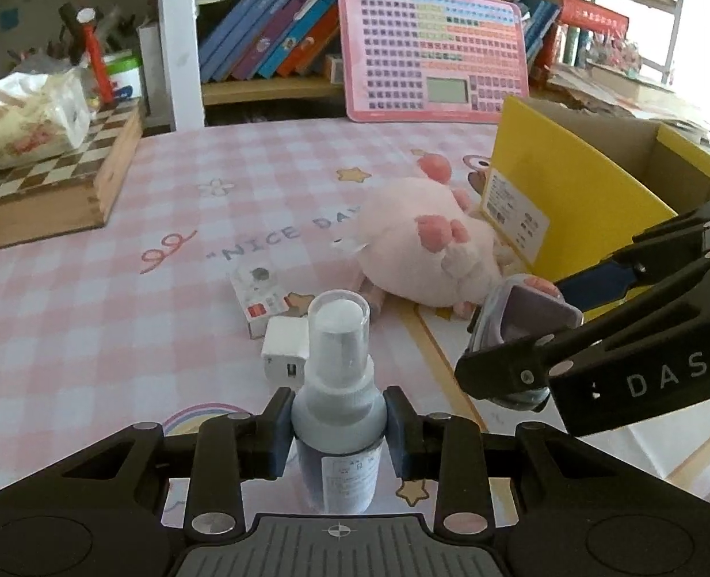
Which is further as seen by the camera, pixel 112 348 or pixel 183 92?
pixel 183 92

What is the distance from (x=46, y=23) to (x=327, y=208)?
0.731 metres

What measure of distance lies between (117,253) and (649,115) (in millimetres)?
738

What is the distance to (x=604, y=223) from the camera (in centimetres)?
24.7

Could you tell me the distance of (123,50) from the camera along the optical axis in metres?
0.522

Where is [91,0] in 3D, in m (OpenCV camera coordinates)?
(-0.487, -0.545, 0.556)

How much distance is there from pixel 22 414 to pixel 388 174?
39.8cm

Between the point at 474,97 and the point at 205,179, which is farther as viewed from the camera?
the point at 474,97

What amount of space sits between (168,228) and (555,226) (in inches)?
12.58

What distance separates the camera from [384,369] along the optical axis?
9.93 inches

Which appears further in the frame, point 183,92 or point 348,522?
point 183,92

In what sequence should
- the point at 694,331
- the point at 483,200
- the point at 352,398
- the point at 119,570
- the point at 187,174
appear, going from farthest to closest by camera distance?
the point at 187,174 → the point at 483,200 → the point at 352,398 → the point at 694,331 → the point at 119,570

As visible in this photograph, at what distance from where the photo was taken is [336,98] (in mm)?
594

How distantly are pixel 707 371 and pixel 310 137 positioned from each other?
0.511 metres

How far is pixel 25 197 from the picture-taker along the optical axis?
0.304 m

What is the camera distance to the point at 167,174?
1.399 ft

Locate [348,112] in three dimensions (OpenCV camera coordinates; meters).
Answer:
(-0.007, -0.243, 0.561)

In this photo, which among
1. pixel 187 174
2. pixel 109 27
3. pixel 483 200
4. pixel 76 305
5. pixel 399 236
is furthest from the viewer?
pixel 109 27

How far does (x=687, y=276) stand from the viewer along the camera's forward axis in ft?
0.315

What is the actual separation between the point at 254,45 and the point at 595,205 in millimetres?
535

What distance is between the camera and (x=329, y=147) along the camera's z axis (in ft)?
1.629

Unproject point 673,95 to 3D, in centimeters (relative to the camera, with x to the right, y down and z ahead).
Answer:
(58.5, -35.3, 56.6)

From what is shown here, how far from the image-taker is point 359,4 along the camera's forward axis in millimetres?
516
